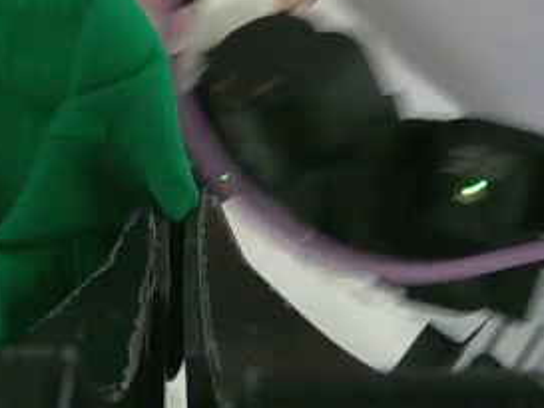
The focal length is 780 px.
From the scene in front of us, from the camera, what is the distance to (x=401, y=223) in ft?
1.162

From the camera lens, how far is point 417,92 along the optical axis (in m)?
0.787

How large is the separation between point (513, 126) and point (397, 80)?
43.6 centimetres

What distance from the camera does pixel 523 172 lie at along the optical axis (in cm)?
34.2

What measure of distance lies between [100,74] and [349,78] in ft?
0.640

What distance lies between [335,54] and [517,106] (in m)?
0.498

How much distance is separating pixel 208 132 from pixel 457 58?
0.485 meters

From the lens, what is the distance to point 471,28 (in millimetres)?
744

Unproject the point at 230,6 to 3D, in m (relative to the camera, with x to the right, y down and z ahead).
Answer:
(-0.022, -0.102, 0.396)

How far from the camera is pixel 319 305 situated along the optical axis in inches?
26.00

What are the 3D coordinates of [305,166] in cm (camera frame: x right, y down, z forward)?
(1.4, -1.7, 34.8)

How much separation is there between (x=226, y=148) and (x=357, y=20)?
0.489 m

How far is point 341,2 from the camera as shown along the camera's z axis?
79.2 cm

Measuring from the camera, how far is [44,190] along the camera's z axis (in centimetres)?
15.1

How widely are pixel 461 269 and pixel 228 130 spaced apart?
0.368ft

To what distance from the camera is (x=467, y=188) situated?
34.2 centimetres

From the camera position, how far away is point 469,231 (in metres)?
0.334

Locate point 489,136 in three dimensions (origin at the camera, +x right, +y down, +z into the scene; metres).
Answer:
(0.094, -0.030, 0.352)
